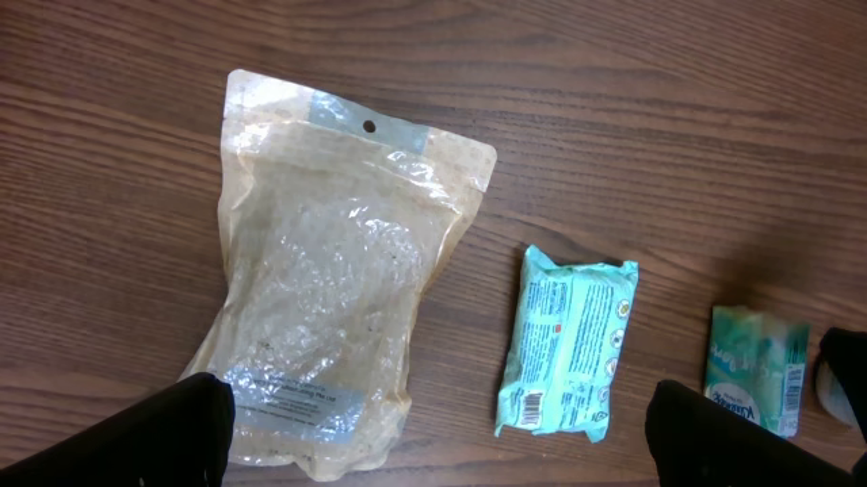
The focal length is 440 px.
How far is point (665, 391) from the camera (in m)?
0.09
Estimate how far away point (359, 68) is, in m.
0.28
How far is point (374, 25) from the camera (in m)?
0.27
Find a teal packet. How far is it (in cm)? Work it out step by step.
Position in the image: (576, 296)
Edges: (513, 339), (617, 358)
Span in pixels = √((617 - 513)² + (358 - 339)²) = 106 px
Actual span ≈ 7.0 cm
Distance = focal length × actual span / span in pixels = 440 × 7.0 / 106 = 29.1 cm
